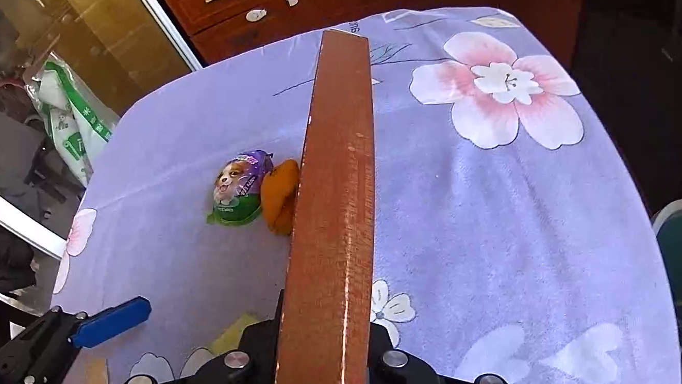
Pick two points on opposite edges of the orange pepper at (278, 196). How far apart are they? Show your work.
True span ~ 4.7 cm
Endpoints: (273, 233), (283, 161)
Span in the image = sqrt((283 - 273)**2 + (233 - 161)**2) = 73 px
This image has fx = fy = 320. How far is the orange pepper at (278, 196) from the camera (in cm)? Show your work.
Distance = focal length * true span / span in the image = 320 * 4.7 / 73 = 20.6 cm
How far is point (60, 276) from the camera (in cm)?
29.4
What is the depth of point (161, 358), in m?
0.20
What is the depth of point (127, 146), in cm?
36.6
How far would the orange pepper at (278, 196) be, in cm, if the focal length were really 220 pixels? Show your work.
Distance = focal length * true span / span in the image = 220 * 4.7 / 73 = 14.2 cm
